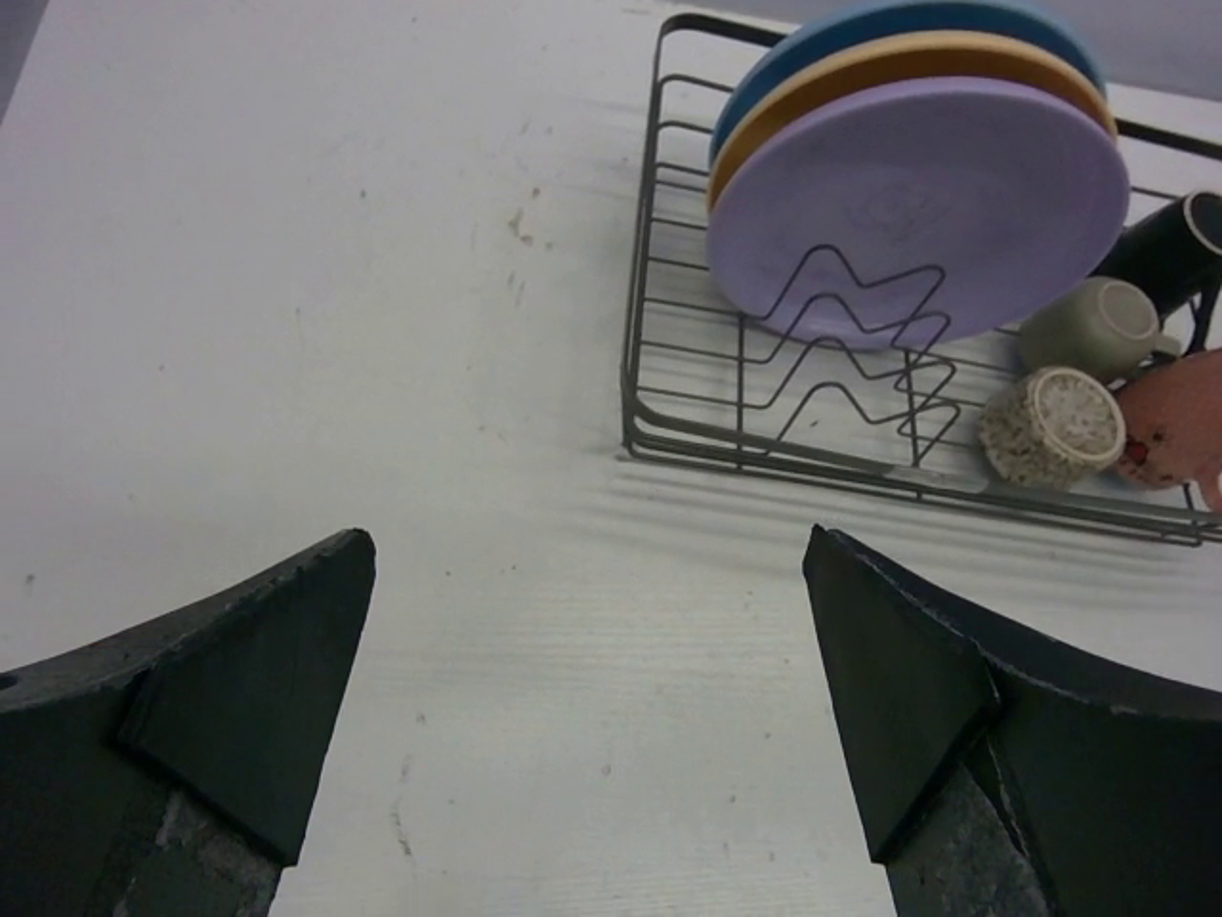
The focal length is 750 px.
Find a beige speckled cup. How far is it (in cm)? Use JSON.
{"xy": [1051, 428], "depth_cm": 41.1}
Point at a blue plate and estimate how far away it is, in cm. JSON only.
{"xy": [825, 37], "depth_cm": 33.0}
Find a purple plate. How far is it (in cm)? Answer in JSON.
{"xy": [969, 195], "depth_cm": 35.0}
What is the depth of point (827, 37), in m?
0.329
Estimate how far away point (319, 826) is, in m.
0.331
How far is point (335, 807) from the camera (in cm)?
33.5
